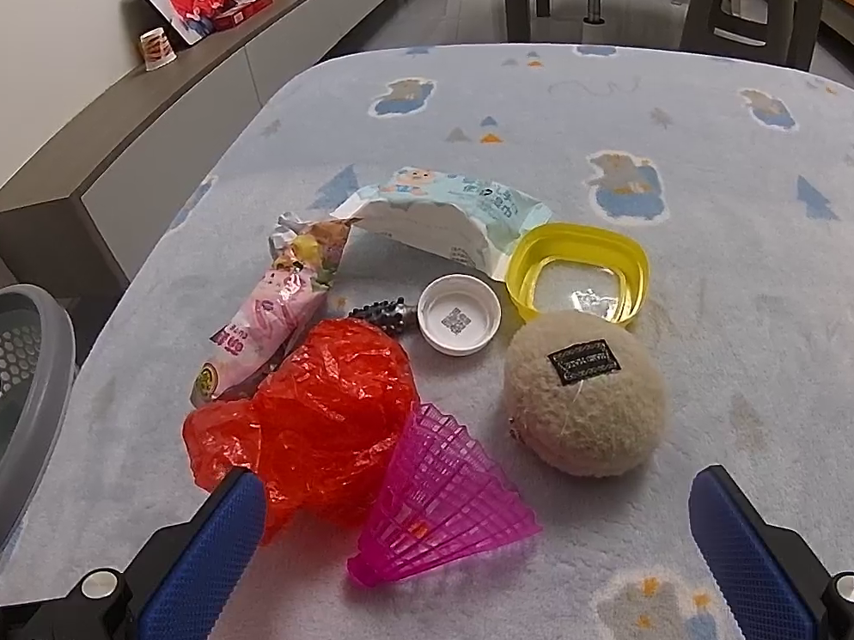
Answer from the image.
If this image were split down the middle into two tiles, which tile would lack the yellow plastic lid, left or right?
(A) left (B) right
(A) left
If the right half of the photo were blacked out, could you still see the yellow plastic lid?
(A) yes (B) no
(B) no
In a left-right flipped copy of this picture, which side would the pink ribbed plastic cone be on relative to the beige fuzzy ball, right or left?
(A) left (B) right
(B) right
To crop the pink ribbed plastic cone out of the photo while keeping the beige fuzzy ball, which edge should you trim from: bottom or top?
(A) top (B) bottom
(B) bottom
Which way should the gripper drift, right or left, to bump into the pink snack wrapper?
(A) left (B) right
(A) left
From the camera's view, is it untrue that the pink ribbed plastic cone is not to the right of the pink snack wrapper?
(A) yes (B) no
(A) yes
